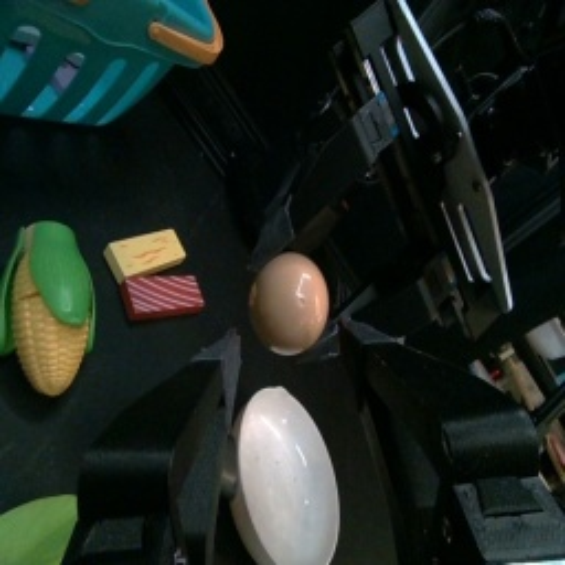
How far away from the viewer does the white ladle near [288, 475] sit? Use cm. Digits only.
32.0
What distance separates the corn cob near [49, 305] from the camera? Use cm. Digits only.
18.6
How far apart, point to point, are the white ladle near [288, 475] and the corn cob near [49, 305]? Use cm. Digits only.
22.5
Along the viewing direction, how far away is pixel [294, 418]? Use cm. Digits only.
33.7
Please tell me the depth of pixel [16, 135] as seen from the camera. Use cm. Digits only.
25.8
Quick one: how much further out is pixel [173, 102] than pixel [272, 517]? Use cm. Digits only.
16.2
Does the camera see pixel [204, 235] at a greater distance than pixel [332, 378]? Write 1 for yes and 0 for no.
0
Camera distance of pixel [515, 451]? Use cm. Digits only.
7.1
